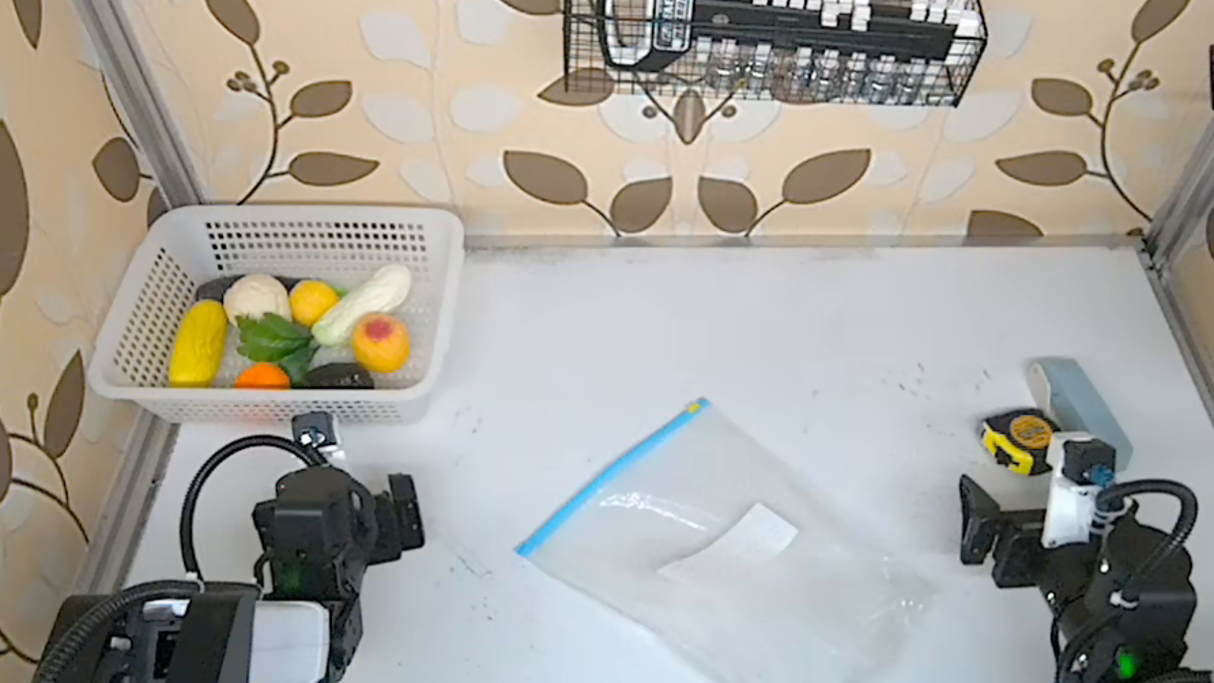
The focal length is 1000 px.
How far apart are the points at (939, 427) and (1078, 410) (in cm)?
13.6
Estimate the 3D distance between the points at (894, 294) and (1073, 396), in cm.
25.3
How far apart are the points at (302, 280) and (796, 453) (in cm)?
58.8
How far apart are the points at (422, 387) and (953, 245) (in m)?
0.688
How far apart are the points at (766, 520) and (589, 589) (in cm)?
18.1
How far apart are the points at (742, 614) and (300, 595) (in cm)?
40.0
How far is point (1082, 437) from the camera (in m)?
0.797
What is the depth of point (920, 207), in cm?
122.4
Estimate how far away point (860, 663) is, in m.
0.903
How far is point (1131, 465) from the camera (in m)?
0.975
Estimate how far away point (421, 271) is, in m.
1.158
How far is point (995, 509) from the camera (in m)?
0.827
